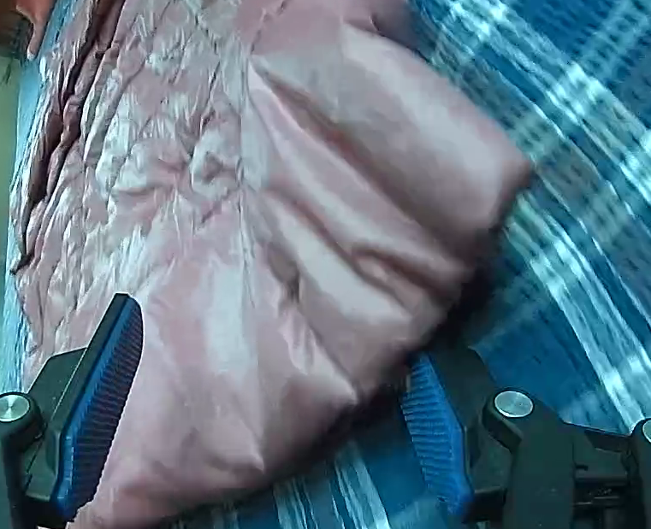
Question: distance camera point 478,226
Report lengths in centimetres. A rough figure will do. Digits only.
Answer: 9

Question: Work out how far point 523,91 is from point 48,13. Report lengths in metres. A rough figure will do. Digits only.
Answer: 1.64

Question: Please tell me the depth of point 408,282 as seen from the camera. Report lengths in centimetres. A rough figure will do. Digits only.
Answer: 10

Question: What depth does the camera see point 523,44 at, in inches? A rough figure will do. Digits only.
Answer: 4

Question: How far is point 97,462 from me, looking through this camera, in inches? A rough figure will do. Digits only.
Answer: 3

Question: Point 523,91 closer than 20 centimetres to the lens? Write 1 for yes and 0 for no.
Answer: 1

